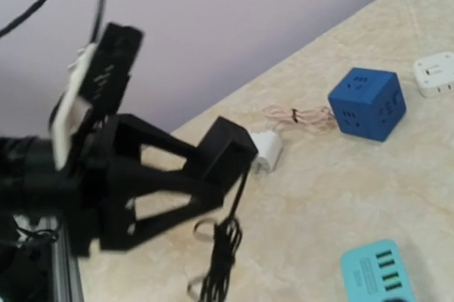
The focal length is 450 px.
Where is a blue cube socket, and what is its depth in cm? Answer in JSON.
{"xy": [368, 105], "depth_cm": 45.3}
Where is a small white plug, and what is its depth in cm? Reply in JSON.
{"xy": [439, 72], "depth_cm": 50.0}
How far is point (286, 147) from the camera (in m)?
0.55
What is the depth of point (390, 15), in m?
0.69
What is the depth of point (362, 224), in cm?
40.1
